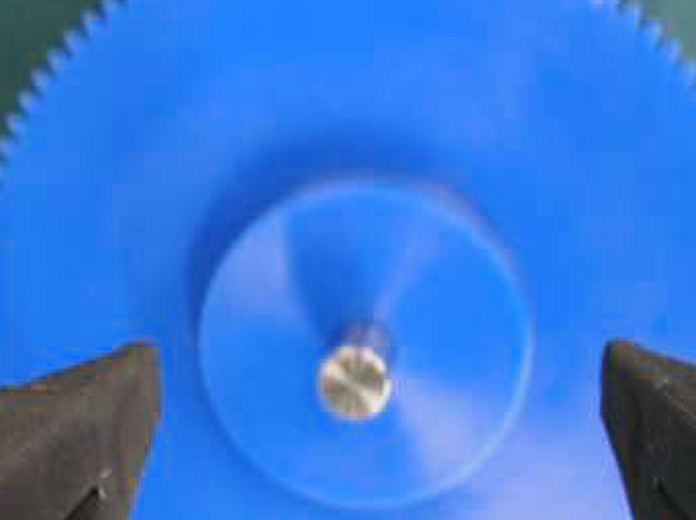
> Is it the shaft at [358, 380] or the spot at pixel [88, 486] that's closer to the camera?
I'd say the spot at pixel [88, 486].
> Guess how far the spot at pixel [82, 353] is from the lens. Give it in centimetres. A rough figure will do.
25 cm, roughly.
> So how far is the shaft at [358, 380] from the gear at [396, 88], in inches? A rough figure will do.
About 2 in apart.
